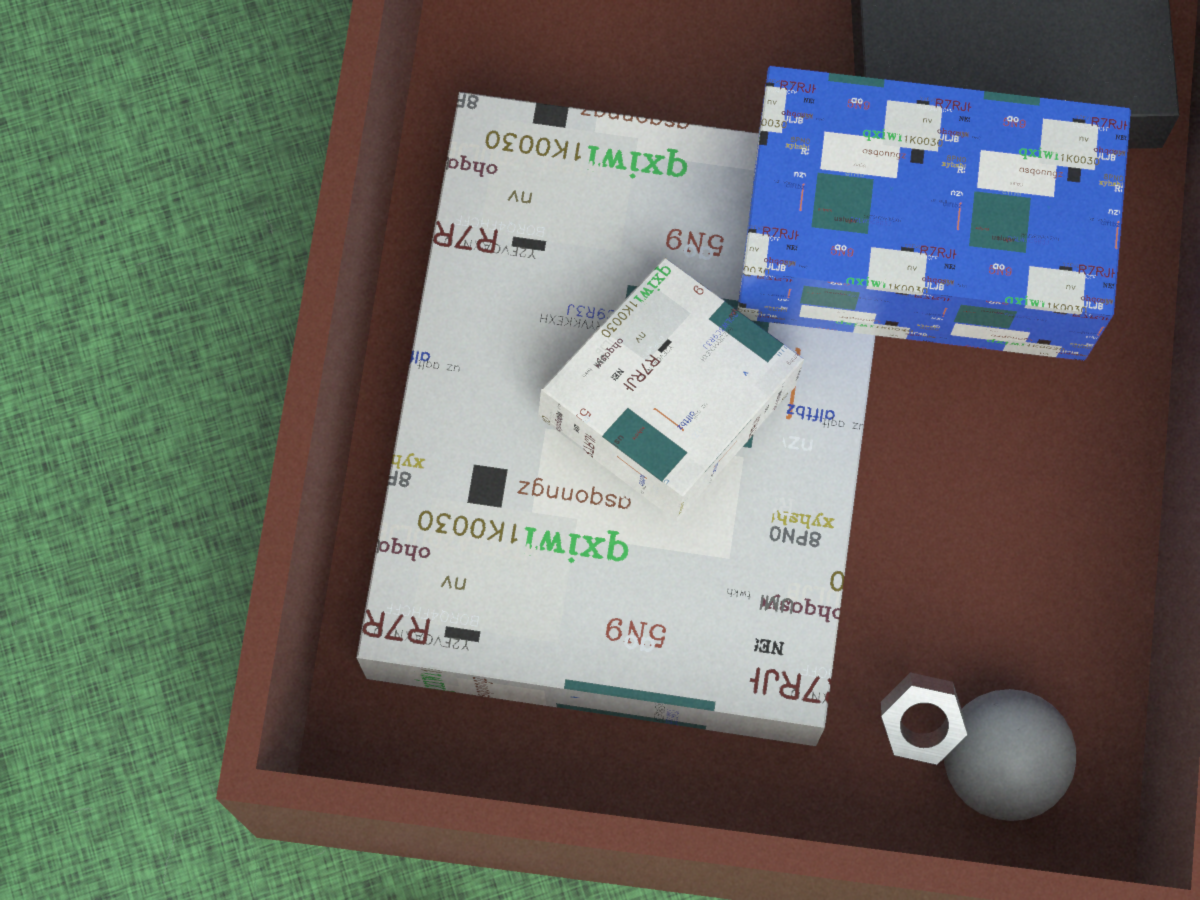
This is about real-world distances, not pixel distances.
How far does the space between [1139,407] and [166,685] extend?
1.520 feet

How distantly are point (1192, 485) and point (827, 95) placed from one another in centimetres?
23.0

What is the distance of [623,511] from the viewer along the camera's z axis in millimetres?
1110

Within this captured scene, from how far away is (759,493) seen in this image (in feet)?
3.648

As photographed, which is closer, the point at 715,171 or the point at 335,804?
the point at 335,804

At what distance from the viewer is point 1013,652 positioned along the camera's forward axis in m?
1.142

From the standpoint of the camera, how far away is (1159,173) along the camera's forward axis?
47.47 inches

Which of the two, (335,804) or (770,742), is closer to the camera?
(335,804)

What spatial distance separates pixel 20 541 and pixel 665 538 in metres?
0.299

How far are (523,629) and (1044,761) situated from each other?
22.9 centimetres

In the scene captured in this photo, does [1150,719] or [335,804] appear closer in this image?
[335,804]

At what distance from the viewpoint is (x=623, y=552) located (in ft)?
3.625

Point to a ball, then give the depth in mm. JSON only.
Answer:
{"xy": [1012, 756], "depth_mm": 1073}

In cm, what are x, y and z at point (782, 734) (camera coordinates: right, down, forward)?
(8.0, 12.5, 111.5)

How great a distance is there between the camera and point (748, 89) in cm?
121.9

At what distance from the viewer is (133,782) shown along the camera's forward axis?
44.52 inches

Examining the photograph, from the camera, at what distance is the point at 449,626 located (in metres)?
1.096

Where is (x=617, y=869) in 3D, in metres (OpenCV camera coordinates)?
(0.007, 0.176, 1.062)
